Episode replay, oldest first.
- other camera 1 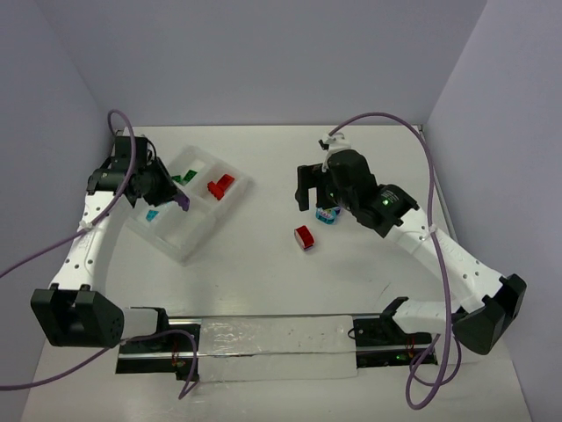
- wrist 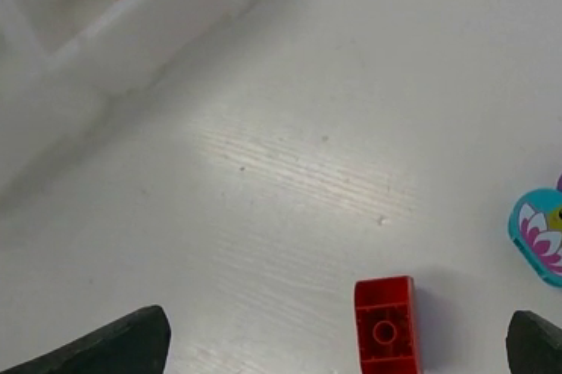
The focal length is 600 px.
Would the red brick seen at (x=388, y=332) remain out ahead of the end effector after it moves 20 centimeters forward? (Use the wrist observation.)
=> no
